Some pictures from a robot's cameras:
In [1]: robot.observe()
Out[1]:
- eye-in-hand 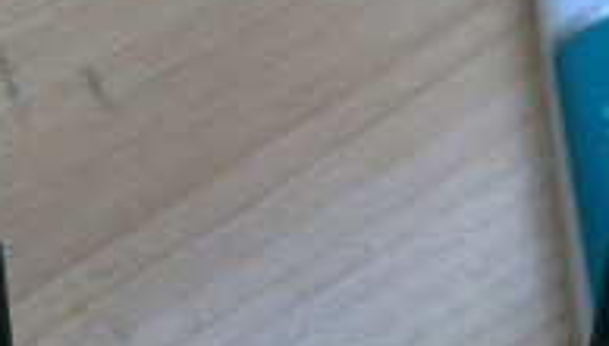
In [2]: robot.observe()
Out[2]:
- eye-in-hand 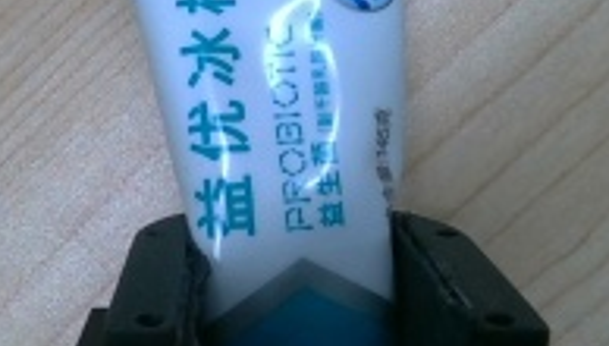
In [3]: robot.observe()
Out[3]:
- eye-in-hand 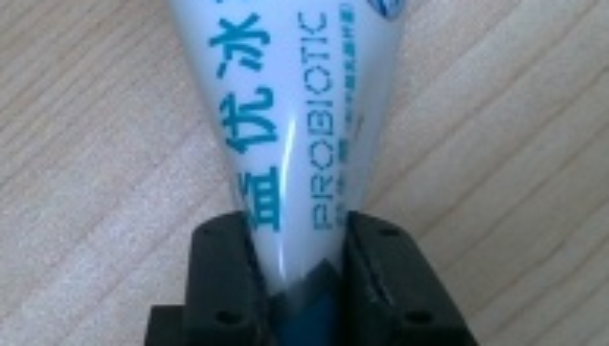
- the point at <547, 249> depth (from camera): 11.9 centimetres
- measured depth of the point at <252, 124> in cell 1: 16.5 centimetres
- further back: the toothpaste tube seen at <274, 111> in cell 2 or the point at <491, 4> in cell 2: the point at <491, 4> in cell 2
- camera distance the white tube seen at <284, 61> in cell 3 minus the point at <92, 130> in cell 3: -3.1 centimetres
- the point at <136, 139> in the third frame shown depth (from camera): 11.9 centimetres
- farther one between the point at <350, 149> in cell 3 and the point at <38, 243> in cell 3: the point at <38, 243> in cell 3
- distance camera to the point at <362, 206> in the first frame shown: 15.4 centimetres
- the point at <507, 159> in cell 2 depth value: 11.1 centimetres
